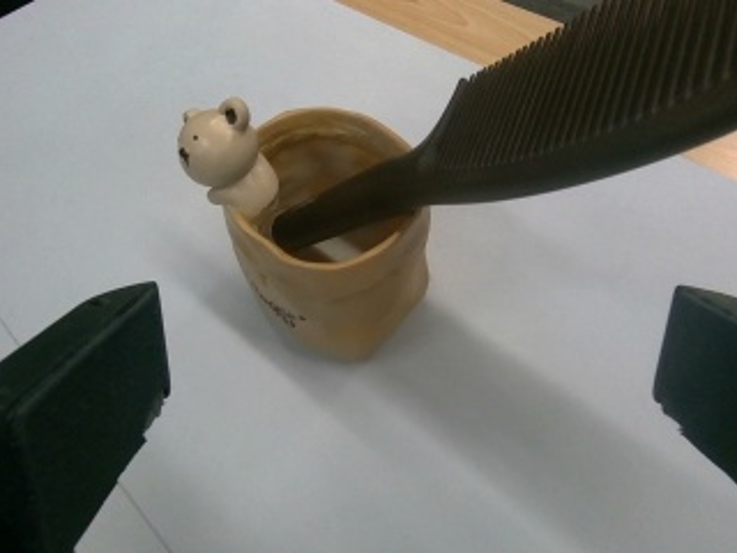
estimated depth of the spot at pixel (542, 100): 115 mm
camera range to the spot at pixel (551, 395): 205 mm
the spot at pixel (392, 286) camera range: 181 mm
the spot at pixel (496, 93)/the spot at pixel (682, 266) closer to camera: The spot at pixel (496, 93)
estimated 3D distance, the spot at pixel (542, 100) to the spot at pixel (93, 259): 238 mm
farthest of the spot at pixel (93, 259) and the spot at pixel (351, 40): The spot at pixel (351, 40)
